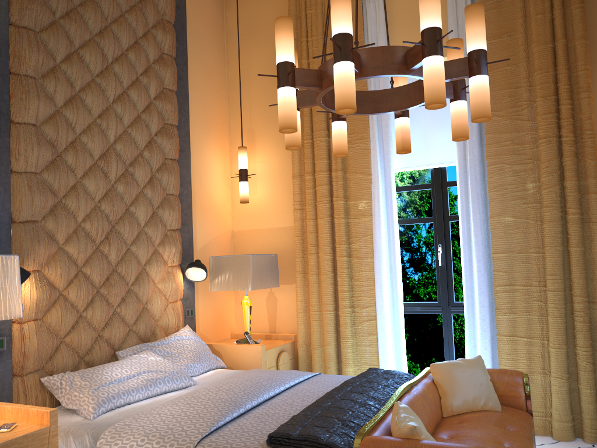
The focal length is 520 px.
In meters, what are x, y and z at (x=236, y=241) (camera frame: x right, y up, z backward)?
(-0.62, -0.06, -5.14)

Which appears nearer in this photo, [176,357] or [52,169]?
[52,169]

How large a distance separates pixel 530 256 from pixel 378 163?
140cm

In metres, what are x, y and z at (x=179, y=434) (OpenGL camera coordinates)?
(-0.57, -0.95, -2.46)

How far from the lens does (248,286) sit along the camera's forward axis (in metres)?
4.25

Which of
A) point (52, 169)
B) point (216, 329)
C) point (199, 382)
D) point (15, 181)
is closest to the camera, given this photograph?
point (15, 181)

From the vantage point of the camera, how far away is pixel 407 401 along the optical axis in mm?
2688

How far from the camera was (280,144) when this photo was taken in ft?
16.3

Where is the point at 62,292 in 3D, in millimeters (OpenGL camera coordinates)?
(-1486, -362, -3250)

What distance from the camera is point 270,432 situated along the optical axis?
2432mm

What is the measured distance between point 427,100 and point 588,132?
219 centimetres

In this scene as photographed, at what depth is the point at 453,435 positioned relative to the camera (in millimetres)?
2720

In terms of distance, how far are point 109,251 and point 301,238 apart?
5.58 feet

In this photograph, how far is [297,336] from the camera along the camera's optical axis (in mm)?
4595

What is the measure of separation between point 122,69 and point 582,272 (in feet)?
11.8

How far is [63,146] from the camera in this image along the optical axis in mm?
3301

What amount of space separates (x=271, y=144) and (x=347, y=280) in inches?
61.1

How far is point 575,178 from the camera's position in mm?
3672

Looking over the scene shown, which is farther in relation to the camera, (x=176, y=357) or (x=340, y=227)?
(x=340, y=227)

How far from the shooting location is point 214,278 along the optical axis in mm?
4400

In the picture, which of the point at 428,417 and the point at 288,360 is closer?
the point at 428,417

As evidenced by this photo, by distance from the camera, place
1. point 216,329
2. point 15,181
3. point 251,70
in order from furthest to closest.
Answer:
point 251,70, point 216,329, point 15,181

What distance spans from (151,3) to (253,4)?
4.32 ft
